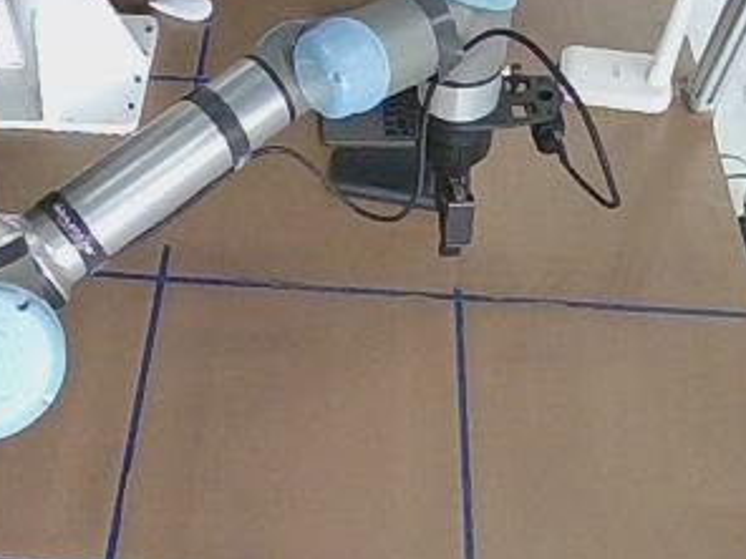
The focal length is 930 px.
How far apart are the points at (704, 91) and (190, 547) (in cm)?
102.6
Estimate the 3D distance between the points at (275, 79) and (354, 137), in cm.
57.8
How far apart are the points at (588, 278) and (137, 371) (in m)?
0.614
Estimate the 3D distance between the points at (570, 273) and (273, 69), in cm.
60.6
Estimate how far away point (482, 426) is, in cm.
112.6
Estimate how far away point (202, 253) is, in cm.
128.0
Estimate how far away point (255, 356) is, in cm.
118.4
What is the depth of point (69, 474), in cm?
108.9
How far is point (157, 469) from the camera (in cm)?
109.2
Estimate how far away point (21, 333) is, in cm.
62.6
